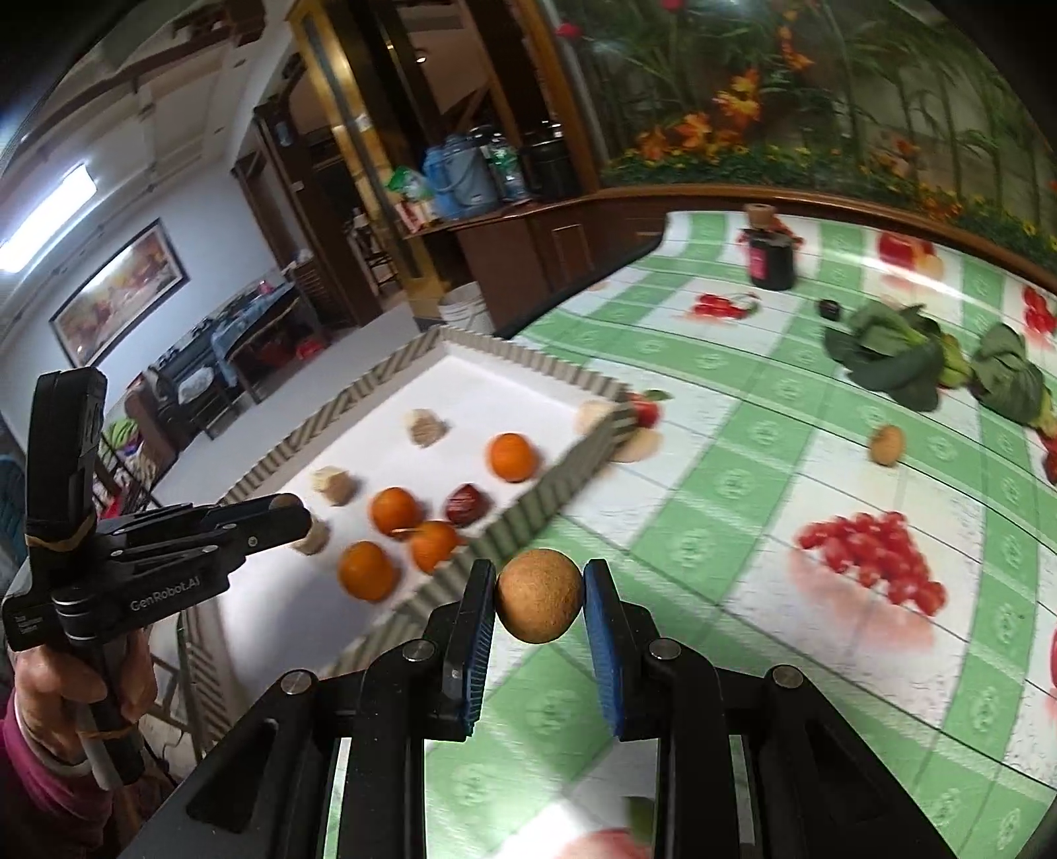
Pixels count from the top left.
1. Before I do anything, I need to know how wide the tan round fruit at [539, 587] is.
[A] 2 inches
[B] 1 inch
B
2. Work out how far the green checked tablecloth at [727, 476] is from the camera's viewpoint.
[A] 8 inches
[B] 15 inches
A
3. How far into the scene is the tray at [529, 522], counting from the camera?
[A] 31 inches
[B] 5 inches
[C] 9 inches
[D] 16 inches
C
